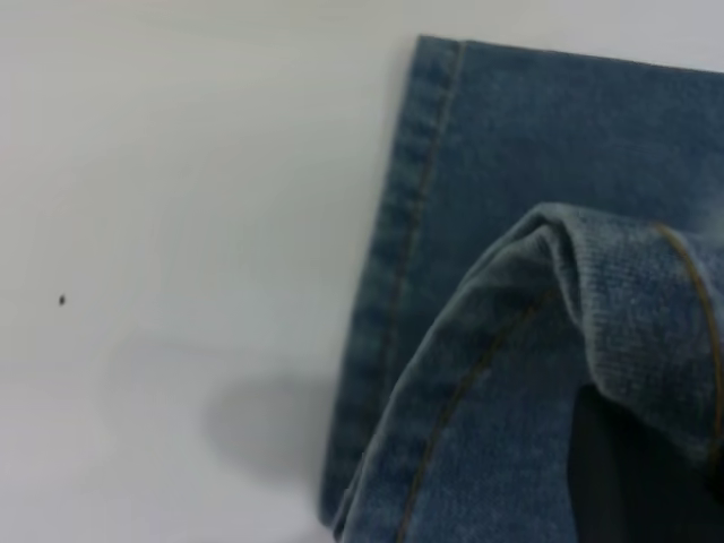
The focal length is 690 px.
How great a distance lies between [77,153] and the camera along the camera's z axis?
24.8 cm

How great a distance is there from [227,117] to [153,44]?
0.139 feet

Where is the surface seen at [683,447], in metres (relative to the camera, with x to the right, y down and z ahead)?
(0.046, 0.025, 0.102)

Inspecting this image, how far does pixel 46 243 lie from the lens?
233 millimetres

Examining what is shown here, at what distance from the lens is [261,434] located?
21.6 centimetres

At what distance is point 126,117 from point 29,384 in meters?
0.101

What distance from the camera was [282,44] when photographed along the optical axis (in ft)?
0.893

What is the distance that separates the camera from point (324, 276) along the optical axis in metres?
0.239

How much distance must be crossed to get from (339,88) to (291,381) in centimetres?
11.6

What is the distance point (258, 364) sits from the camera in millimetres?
225

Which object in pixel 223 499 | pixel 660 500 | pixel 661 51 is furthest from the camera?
pixel 661 51

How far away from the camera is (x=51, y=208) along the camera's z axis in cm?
23.8

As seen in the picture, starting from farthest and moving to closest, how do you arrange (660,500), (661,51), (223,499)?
1. (661,51)
2. (223,499)
3. (660,500)

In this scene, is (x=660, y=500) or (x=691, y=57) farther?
(x=691, y=57)

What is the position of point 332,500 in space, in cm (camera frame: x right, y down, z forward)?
(-1.1, 6.8, 21.2)

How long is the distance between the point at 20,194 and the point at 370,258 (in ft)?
0.398

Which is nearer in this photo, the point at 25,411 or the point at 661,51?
the point at 25,411

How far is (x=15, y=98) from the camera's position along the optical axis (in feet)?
0.827

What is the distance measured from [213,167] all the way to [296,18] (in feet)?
0.245

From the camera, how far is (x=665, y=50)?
28.3 cm

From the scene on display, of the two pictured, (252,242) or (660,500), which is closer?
(660,500)

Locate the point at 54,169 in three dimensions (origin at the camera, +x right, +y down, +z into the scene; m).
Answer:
(-0.110, -0.038, 0.245)

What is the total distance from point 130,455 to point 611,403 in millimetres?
151
